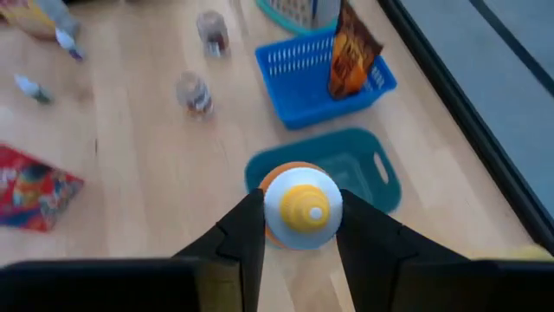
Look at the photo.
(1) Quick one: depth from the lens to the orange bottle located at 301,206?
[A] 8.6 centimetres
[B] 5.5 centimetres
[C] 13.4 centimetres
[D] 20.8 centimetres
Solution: [A] 8.6 centimetres
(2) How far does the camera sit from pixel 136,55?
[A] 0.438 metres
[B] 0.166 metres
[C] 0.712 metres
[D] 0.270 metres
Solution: [A] 0.438 metres
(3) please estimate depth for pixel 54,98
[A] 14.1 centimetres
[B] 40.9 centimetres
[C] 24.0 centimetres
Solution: [B] 40.9 centimetres
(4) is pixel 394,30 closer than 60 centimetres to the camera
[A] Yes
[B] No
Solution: [A] Yes
